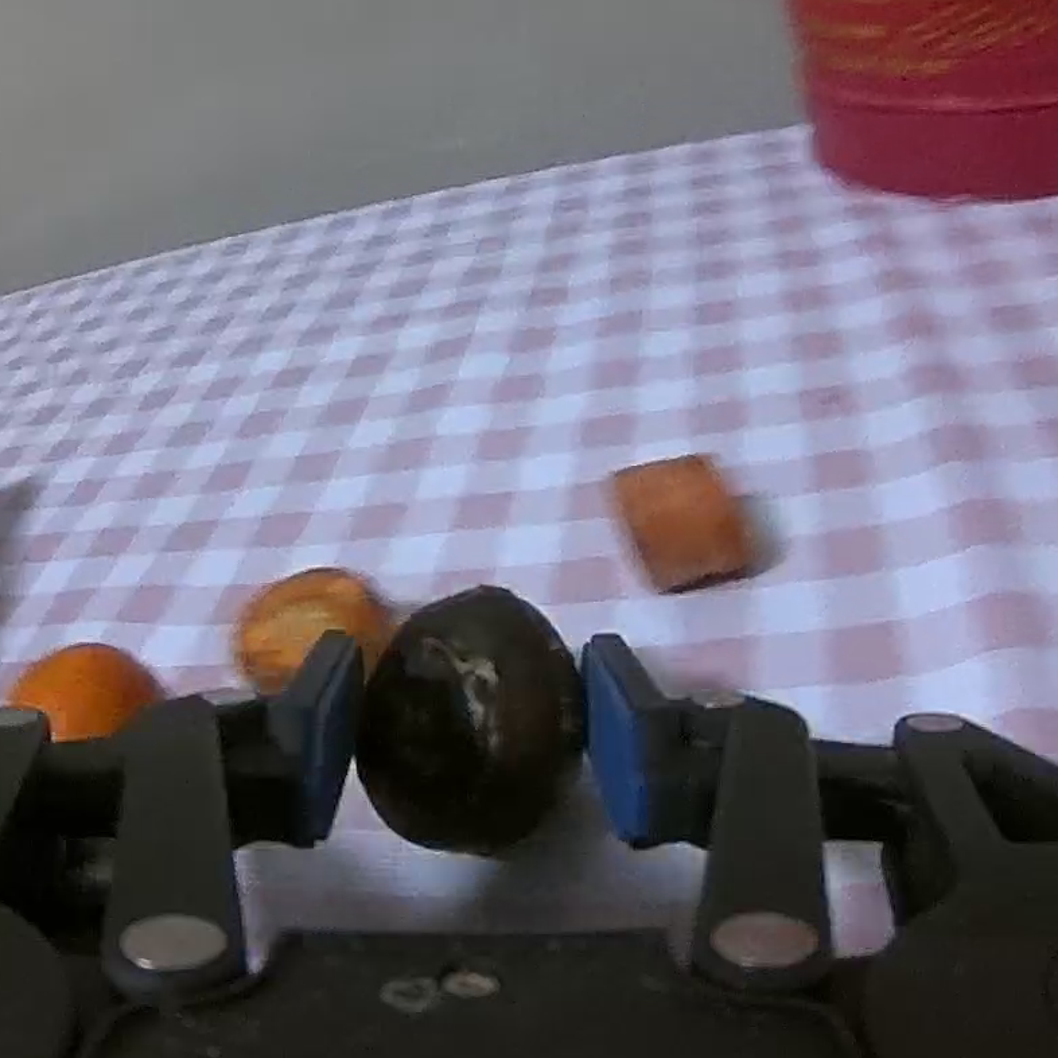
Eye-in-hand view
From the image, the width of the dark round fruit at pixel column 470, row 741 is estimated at 1.2 in.
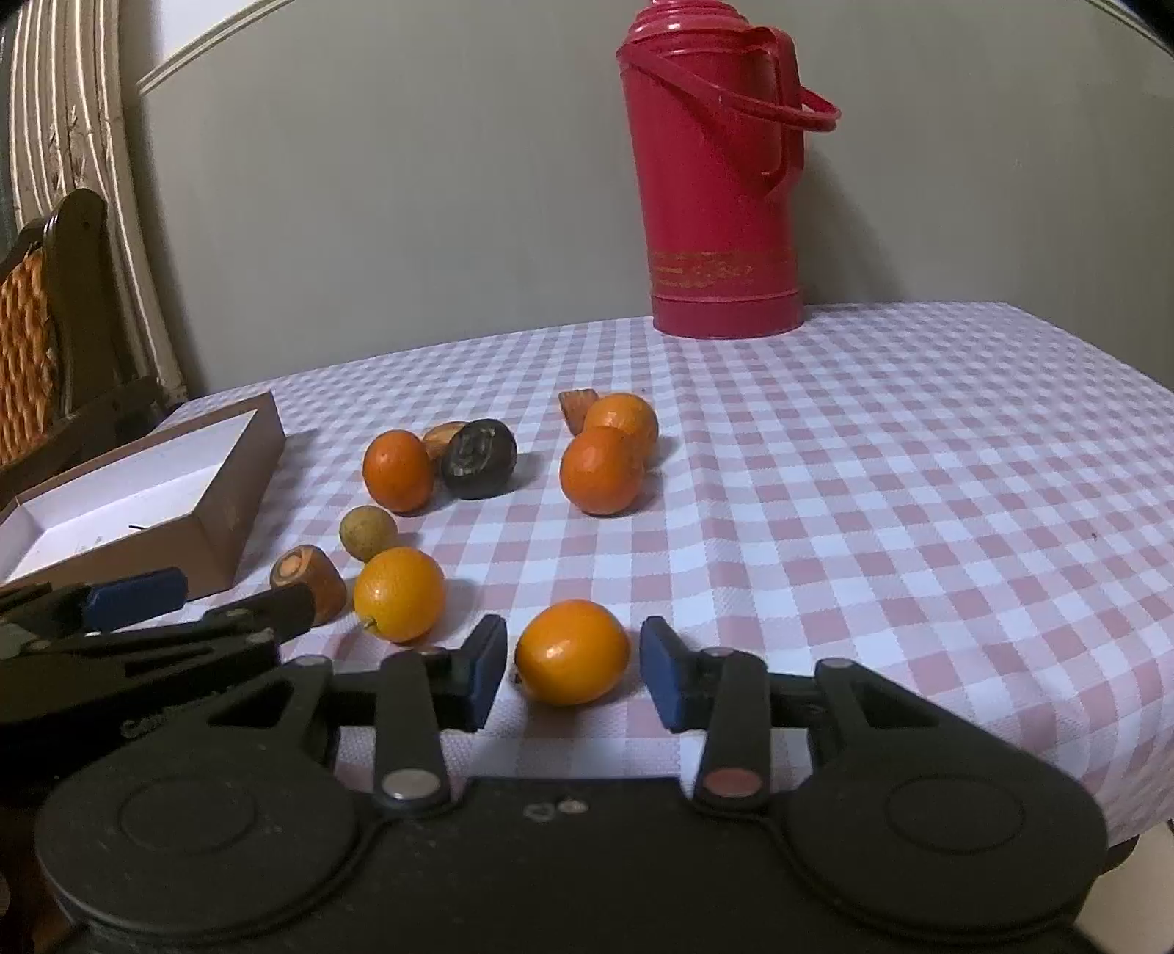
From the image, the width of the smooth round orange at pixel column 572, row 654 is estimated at 1.3 in.
